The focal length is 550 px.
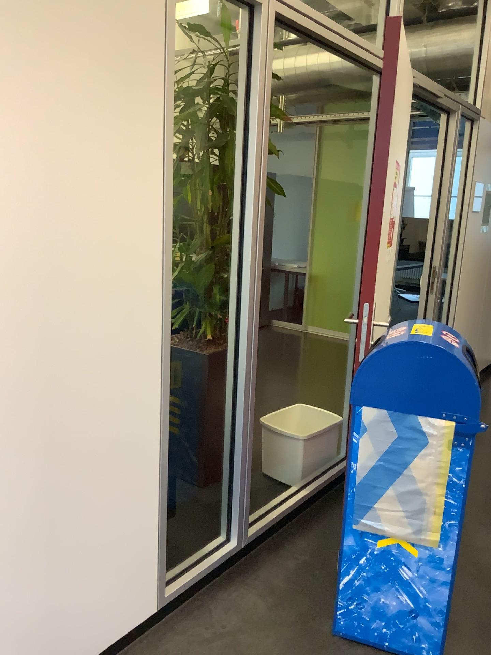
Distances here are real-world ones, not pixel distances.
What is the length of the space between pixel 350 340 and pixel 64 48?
6.53 ft

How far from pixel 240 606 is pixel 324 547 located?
54 cm

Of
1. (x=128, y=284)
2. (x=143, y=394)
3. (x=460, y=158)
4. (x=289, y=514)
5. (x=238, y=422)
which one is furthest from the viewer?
(x=460, y=158)

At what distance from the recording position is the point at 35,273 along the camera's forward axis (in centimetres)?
131

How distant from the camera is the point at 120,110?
1.42 metres

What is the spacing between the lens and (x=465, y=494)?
2.15 meters

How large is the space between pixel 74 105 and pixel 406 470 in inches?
55.2

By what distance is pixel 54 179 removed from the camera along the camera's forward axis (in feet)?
4.29

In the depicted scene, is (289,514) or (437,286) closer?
(289,514)

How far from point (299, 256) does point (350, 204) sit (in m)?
0.36

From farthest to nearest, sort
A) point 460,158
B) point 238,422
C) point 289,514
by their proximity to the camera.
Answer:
point 460,158, point 289,514, point 238,422

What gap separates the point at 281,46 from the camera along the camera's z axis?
7.91 ft

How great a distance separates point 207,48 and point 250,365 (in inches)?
58.0

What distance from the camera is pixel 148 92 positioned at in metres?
1.48

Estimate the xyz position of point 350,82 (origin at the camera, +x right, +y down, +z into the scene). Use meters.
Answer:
(0.50, -1.13, 2.58)

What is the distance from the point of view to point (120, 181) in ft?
4.82

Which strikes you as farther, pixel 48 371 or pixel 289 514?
pixel 289 514

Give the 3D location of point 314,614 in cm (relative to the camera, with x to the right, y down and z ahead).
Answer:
(26, 107, 199)

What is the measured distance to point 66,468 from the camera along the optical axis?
1.48 m

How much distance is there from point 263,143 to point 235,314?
631 millimetres

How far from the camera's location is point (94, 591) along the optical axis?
5.37ft

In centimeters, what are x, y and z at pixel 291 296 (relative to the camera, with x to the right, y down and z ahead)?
(23, -12, 272)

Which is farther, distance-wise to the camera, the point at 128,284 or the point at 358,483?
the point at 358,483
